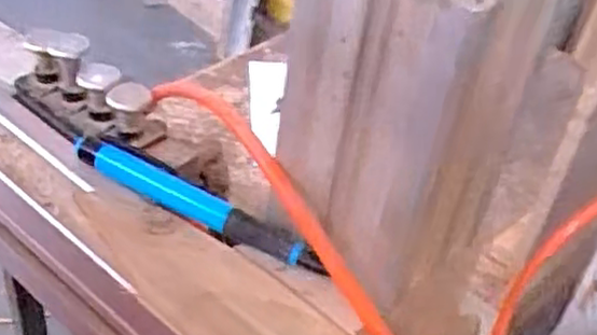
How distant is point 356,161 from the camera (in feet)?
1.079

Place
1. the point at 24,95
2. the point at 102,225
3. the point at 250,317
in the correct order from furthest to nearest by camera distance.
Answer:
the point at 24,95 → the point at 102,225 → the point at 250,317

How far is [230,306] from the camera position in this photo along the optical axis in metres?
0.282

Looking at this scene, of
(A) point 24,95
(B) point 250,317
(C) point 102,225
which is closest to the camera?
(B) point 250,317

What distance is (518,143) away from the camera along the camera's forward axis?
4.056ft

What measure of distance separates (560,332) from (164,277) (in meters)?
0.752

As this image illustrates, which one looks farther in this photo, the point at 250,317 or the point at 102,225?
the point at 102,225

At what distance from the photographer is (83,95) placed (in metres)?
0.346

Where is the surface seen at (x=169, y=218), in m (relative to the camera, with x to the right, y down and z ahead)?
(-0.052, 0.020, 0.308)

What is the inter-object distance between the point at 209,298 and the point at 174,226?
1.50 inches

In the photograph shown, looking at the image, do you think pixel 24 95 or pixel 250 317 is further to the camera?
pixel 24 95

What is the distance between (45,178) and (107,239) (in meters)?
0.048

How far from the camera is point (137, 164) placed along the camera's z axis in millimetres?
317

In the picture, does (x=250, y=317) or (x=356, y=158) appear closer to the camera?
(x=250, y=317)

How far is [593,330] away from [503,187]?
1.358ft

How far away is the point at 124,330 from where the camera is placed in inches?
12.43

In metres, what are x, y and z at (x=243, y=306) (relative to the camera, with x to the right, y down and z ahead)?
(-0.021, 0.051, 0.283)

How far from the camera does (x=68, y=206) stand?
319mm

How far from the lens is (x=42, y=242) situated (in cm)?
33.7

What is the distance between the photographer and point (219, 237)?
306mm

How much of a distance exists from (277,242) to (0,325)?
4.598 feet

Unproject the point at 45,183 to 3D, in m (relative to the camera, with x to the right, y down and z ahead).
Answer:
(-0.109, 0.007, 0.327)

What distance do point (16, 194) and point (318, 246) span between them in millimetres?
141
